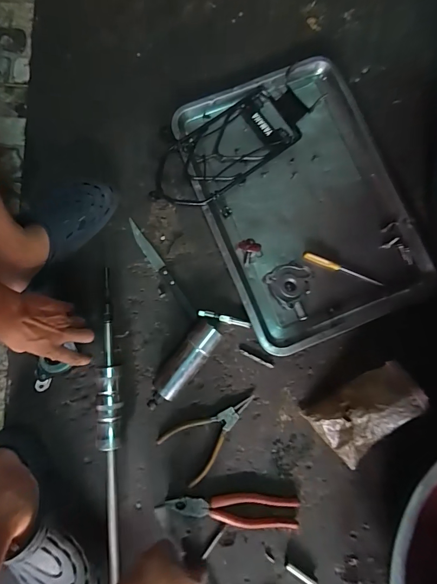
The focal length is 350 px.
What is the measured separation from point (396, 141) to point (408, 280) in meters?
0.273

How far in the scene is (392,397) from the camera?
21.17 inches

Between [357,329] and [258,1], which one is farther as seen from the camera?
[258,1]

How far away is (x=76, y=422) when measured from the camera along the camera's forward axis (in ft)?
1.955

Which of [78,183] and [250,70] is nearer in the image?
[78,183]

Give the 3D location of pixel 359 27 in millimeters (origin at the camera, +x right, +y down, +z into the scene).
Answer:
(290, -546, 662)

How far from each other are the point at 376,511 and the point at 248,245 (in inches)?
18.48

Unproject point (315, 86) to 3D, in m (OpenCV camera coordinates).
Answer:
(0.190, -0.405, 0.642)

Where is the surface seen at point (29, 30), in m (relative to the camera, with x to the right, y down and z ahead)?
(-0.396, -0.547, 0.649)

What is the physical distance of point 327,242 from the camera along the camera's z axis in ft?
2.096

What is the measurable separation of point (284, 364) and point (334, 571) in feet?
1.031

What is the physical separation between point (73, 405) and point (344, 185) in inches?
24.24

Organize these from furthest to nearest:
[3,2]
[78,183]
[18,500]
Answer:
[3,2] → [78,183] → [18,500]

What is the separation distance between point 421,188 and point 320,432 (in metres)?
0.470

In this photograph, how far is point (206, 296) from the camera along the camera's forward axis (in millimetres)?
613

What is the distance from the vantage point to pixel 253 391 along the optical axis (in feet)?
2.006

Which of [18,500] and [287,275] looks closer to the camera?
[18,500]

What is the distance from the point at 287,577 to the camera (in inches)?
23.30

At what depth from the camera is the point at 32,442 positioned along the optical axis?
0.592 m

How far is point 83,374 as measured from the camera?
599 millimetres

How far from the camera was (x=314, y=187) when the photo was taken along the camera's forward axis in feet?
2.090

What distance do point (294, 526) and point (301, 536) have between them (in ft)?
0.070

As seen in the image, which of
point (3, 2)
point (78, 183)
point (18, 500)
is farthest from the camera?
point (3, 2)
